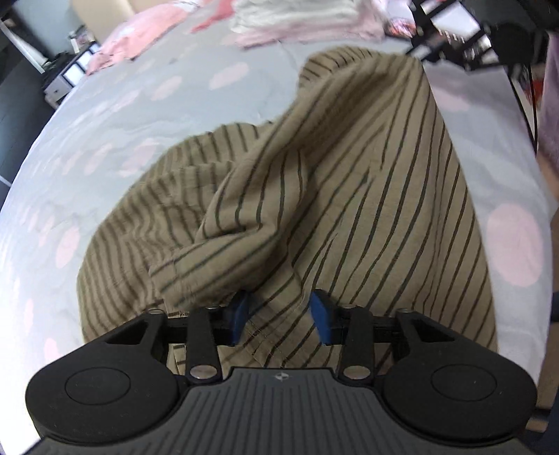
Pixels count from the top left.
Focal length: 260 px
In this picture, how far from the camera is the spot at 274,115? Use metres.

0.241 m

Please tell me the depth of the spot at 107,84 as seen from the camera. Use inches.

22.1 in

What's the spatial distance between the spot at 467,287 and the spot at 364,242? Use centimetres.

7.0 cm

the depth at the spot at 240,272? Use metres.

0.125 m

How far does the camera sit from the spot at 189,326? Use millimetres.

83 mm

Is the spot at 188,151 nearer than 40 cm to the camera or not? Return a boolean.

true

